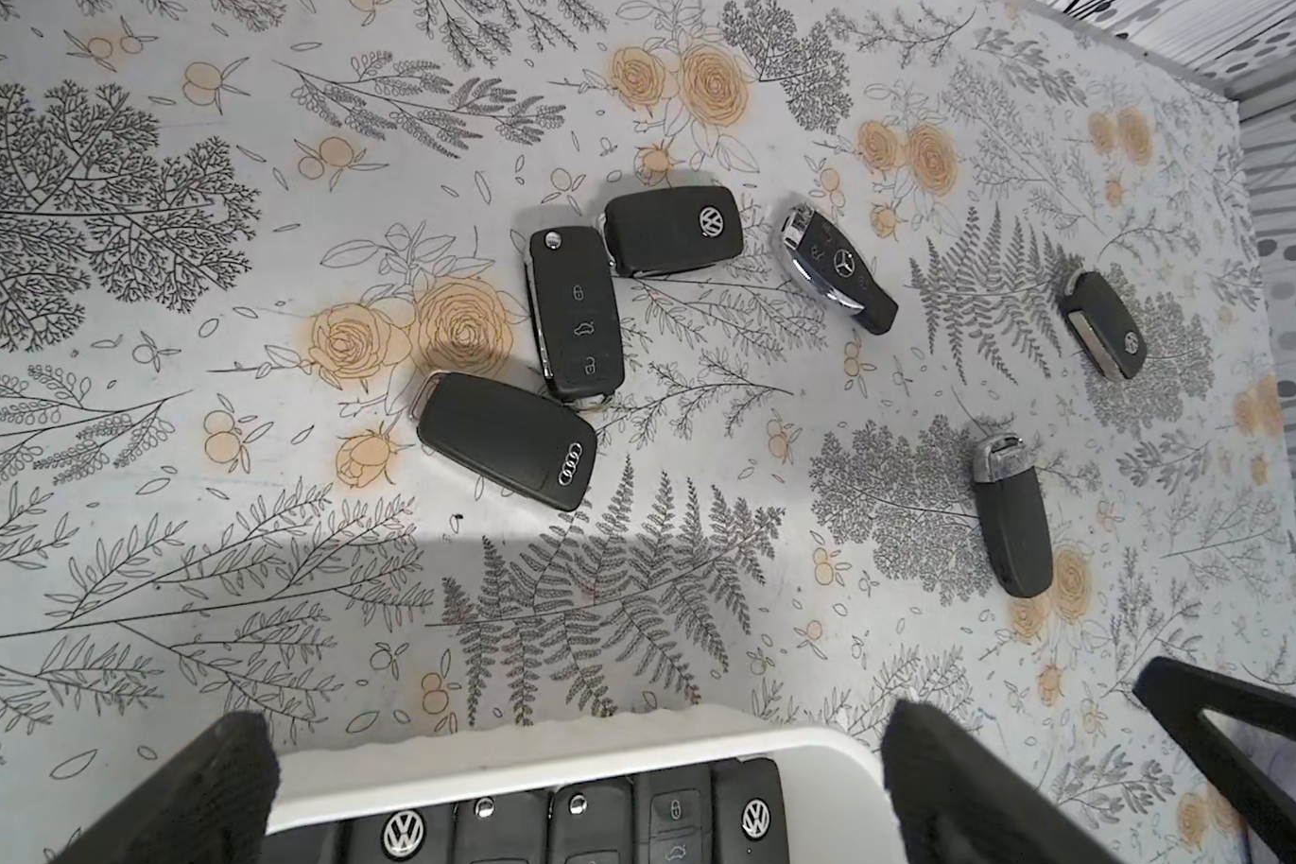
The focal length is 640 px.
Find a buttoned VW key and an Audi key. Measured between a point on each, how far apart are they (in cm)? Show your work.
Buttoned VW key: at (574, 313), depth ≈ 24.9 cm
Audi key: at (507, 440), depth ≈ 23.0 cm
Difference across the image ≈ 5.0 cm
Depth difference = 24.9 - 23.0 = 1.9 cm
Distance = √(difference across the image² + depth difference²) = √(5.0² + 1.9²) = 5.3 cm
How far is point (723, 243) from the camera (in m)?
0.282
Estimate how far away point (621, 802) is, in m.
0.228
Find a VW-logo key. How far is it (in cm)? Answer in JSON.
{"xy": [670, 233], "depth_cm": 27.1}
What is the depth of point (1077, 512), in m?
0.375
